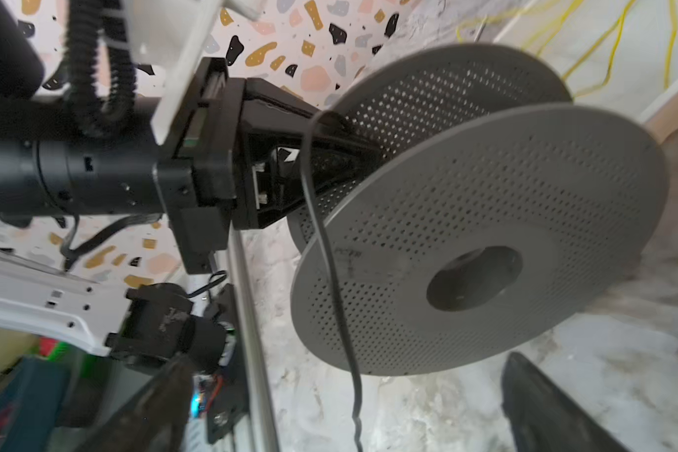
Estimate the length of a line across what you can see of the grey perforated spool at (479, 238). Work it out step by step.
True span ≈ 15.5 cm
Endpoints: (342, 291), (665, 167)
Span in the image = √((665 − 342)² + (291 − 167)²) = 346 px
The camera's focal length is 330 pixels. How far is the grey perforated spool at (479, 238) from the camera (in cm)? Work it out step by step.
Distance = focal length × true span ÷ span in the image = 330 × 15.5 ÷ 346 = 14.8 cm
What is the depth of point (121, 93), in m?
0.142
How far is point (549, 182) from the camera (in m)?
0.139
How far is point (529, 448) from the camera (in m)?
0.082
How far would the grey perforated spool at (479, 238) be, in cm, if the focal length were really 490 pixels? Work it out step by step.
Distance = focal length × true span ÷ span in the image = 490 × 15.5 ÷ 346 = 22.0 cm
